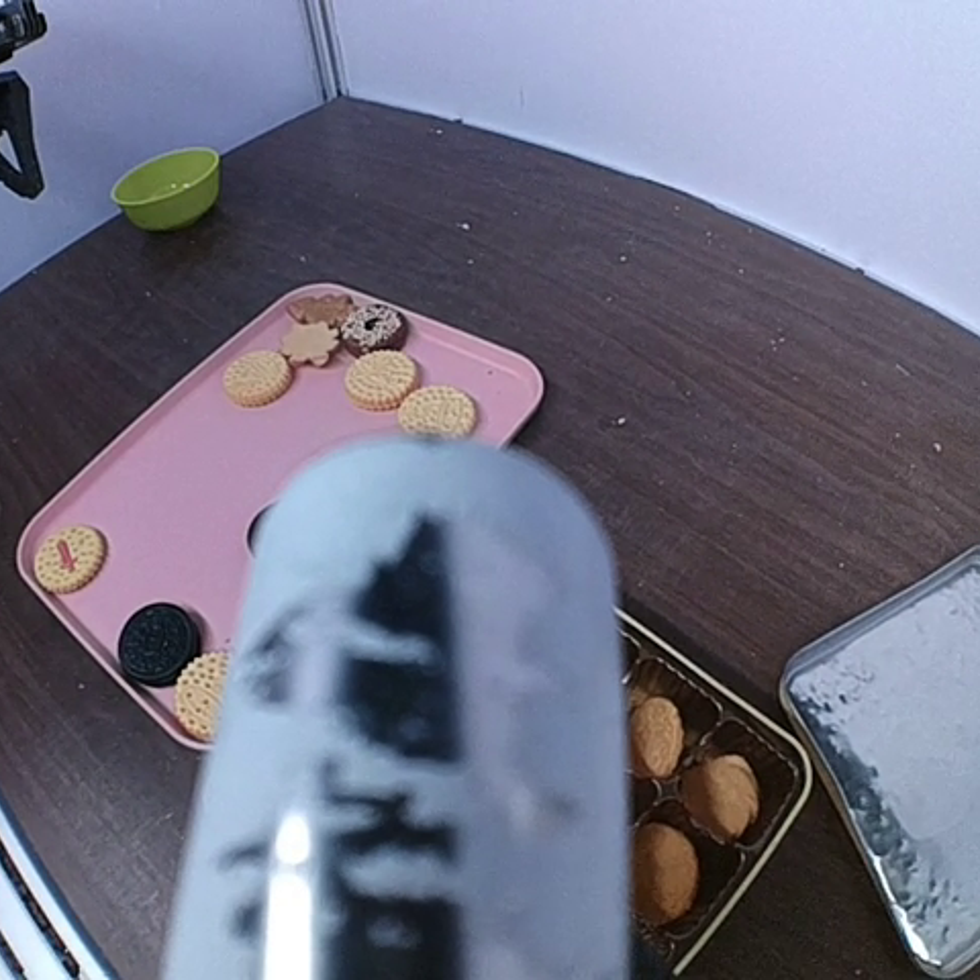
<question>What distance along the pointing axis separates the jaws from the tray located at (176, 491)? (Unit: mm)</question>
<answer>approximately 316mm</answer>
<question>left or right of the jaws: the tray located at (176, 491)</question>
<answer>left</answer>
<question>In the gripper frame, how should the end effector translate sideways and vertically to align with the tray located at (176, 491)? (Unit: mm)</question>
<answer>153mm left; 83mm down</answer>
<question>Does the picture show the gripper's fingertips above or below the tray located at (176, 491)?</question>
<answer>below</answer>
